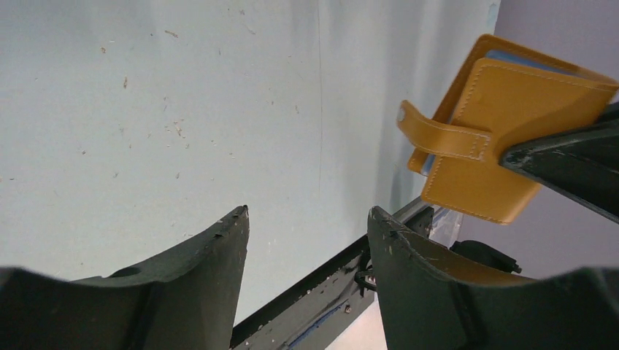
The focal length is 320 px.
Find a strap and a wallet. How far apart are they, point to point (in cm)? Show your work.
Strap: pixel (445, 140), depth ≈ 19.7 cm
Wallet: pixel (523, 96), depth ≈ 18.1 cm
Offset across the image ≈ 4.6 cm
Depth offset = 19.7 - 18.1 = 1.6 cm
Total distance = sqrt(offset across the image^2 + depth offset^2) = sqrt(4.6^2 + 1.6^2) = 4.9 cm
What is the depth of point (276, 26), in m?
0.221
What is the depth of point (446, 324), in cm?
6.3
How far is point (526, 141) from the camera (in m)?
0.191
